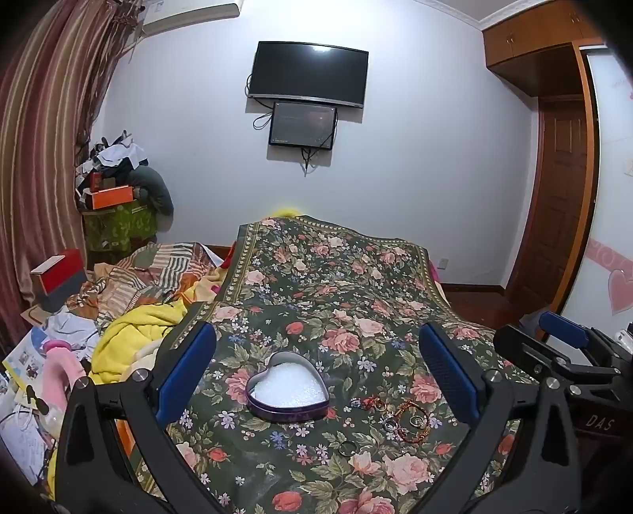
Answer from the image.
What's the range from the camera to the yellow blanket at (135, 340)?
Roughly 33.8cm.
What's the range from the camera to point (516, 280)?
Roughly 163.8cm.
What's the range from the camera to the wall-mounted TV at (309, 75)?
Roughly 119.7cm.
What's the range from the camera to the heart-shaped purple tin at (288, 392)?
Roughly 25.8cm.
